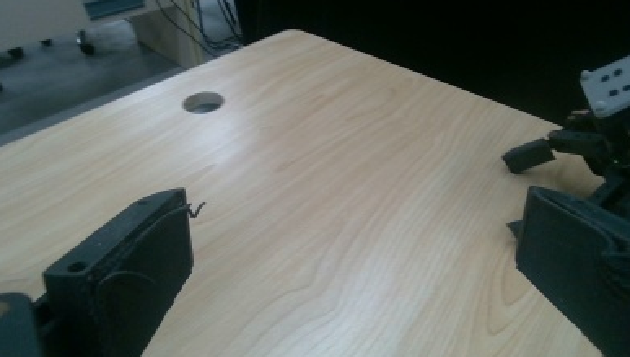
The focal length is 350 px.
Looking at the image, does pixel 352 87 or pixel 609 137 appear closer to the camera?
pixel 609 137

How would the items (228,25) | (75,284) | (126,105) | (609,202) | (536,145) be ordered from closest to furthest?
(75,284) < (609,202) < (536,145) < (126,105) < (228,25)

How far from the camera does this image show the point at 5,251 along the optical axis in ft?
0.902

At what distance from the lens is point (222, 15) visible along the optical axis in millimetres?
1962

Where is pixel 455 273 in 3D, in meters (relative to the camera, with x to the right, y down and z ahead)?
(0.107, 0.072, 0.269)

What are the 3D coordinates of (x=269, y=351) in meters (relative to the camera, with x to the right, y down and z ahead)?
(-0.029, 0.111, 0.226)

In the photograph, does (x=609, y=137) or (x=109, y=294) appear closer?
(x=109, y=294)

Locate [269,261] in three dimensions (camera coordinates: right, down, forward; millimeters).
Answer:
(-35, 64, 274)

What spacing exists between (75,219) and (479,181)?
1.206 feet

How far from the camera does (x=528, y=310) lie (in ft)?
0.815

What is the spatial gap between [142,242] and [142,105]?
1.341ft

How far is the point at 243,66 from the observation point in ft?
1.649

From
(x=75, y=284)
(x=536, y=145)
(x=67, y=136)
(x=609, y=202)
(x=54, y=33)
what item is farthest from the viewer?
(x=54, y=33)

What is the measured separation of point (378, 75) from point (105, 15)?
1.282 m

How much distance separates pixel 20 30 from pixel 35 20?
5.5 cm

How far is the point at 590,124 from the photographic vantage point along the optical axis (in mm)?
302

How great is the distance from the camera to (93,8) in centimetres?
127.0

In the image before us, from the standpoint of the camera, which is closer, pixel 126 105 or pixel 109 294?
pixel 109 294

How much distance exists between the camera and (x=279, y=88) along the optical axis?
1.503 feet

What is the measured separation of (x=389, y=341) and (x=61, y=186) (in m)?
0.317

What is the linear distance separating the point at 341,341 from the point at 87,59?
208.2cm

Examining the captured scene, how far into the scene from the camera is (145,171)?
0.342m

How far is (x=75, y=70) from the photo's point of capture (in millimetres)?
1701
